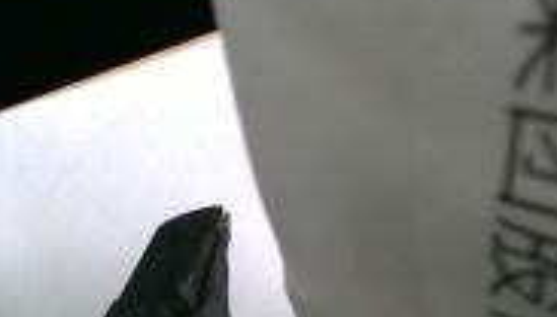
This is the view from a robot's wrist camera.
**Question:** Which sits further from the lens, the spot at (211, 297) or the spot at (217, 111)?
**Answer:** The spot at (217, 111).

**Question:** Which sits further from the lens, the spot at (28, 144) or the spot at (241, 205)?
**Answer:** The spot at (28, 144).

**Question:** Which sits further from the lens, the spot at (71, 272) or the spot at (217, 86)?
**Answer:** The spot at (217, 86).

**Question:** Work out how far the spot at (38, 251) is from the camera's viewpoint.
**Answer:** Approx. 27.4 cm.

